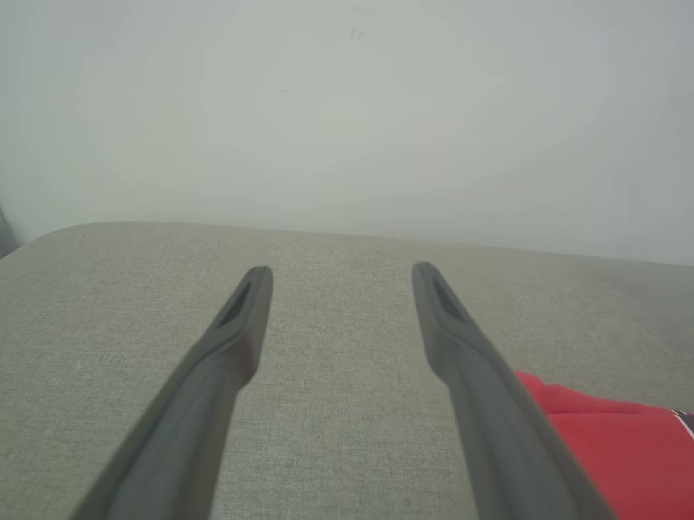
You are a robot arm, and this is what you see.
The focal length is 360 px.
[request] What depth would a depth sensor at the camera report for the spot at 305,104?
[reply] Judging by eye, the spot at 305,104 is 58.0 centimeters from the camera.
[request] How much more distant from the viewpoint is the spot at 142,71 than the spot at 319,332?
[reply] Depth-wise, the spot at 142,71 exceeds the spot at 319,332 by 24.2 centimeters.
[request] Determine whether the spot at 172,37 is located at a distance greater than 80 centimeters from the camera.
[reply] no
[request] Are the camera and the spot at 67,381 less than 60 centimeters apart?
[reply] yes
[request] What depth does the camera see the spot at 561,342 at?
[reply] Looking through the camera, the spot at 561,342 is about 32.8 centimeters away.
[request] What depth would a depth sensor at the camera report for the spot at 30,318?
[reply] Seen from the camera, the spot at 30,318 lies at a depth of 31.9 centimeters.
